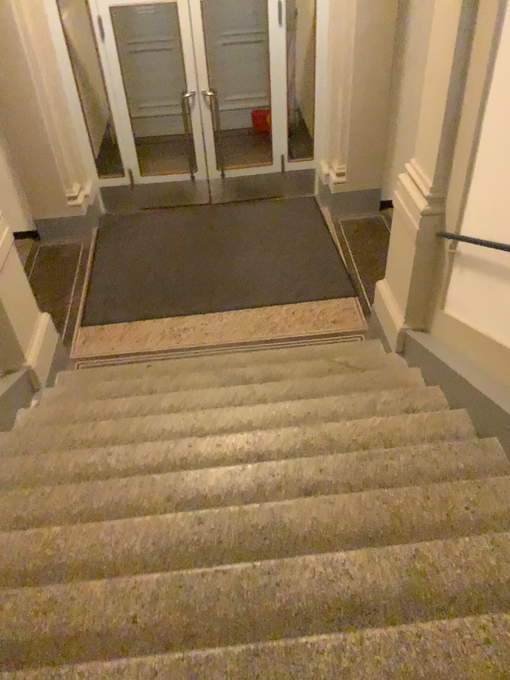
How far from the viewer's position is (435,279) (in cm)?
358

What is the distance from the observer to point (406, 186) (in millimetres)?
3598

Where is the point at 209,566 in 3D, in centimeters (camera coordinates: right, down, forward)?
(-16, 85, 208)

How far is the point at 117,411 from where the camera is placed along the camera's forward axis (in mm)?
3529

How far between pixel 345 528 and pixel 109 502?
1.06 metres

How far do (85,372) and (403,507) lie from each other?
2.75 m

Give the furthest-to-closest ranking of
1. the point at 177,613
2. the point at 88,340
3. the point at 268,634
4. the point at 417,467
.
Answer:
1. the point at 88,340
2. the point at 417,467
3. the point at 177,613
4. the point at 268,634

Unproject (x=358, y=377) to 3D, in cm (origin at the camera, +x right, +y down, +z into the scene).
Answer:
(69, 29, 376)

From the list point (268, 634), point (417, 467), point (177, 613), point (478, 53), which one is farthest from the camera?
point (478, 53)

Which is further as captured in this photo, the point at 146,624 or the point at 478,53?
the point at 478,53

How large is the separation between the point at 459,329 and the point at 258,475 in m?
1.54

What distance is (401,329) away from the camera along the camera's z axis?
4.14 metres

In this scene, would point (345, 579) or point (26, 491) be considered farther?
point (26, 491)

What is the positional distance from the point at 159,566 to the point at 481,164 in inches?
97.4

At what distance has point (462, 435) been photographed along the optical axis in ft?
9.30

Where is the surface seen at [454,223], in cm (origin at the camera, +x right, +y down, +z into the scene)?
(115, -63, 326)

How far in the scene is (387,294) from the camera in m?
4.32

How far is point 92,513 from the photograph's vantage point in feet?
8.16

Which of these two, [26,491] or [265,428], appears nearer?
[26,491]

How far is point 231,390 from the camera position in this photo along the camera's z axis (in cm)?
376

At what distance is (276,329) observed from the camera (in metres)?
4.86

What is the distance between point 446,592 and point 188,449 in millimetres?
1512

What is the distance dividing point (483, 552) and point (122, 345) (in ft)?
11.1
